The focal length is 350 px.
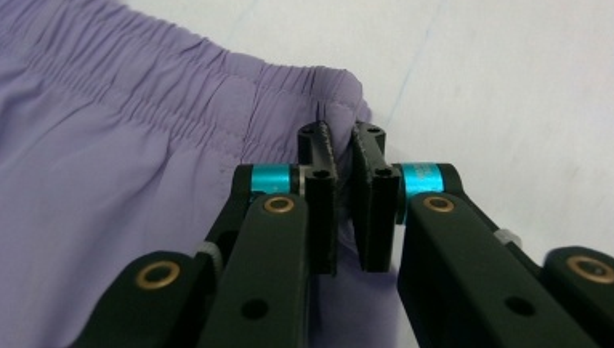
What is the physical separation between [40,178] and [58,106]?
3.0 cm

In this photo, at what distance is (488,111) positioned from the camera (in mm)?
124

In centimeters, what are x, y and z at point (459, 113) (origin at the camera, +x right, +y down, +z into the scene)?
(5.5, -2.2, 12.4)

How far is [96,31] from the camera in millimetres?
143

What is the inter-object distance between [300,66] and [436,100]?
0.051 meters

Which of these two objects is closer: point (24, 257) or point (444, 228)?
point (444, 228)

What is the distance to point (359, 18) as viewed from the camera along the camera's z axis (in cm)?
14.3

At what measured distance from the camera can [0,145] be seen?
0.437ft

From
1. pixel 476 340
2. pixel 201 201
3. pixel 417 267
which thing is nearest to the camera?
pixel 476 340

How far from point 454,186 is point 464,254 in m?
0.028

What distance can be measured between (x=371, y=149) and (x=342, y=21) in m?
0.074

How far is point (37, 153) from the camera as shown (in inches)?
5.05

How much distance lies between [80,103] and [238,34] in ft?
0.222

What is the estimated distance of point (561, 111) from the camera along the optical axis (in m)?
0.123

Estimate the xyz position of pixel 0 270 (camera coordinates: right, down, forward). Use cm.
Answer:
(-9.8, 3.1, 11.2)

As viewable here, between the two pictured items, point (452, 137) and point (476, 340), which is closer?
point (476, 340)

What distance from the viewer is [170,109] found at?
5.09 inches

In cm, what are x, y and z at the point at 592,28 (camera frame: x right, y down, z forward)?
(11.3, -5.8, 13.6)

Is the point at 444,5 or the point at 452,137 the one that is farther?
the point at 444,5

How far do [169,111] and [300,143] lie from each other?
5.7cm

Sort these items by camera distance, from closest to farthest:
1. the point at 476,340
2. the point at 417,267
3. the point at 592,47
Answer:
the point at 476,340 < the point at 417,267 < the point at 592,47

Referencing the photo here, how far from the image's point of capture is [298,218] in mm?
71

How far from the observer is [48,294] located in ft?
0.350
